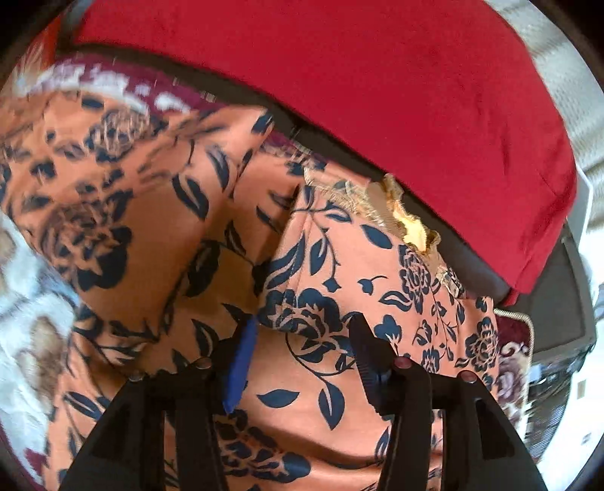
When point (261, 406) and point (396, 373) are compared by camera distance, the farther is point (261, 406).
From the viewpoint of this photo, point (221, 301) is 13.0 cm away.
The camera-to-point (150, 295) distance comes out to 7.5 cm.
